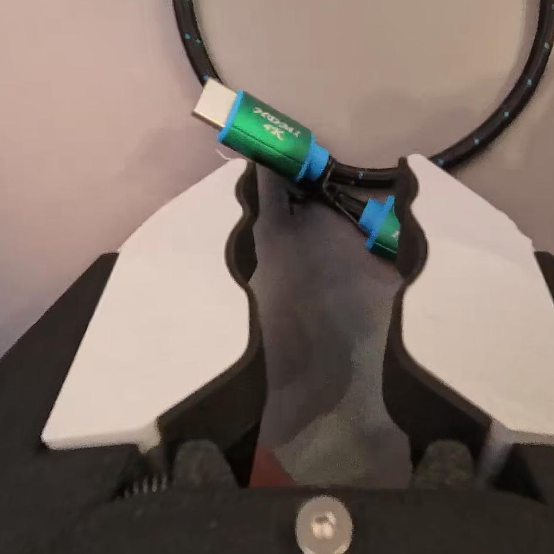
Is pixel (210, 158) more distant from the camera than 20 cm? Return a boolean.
false
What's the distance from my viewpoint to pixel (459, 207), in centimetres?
9.9 cm
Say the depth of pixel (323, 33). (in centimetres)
14.7 cm
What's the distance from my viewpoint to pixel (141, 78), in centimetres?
15.2 cm
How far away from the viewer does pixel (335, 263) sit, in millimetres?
159 mm
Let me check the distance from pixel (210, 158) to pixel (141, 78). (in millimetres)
34 mm
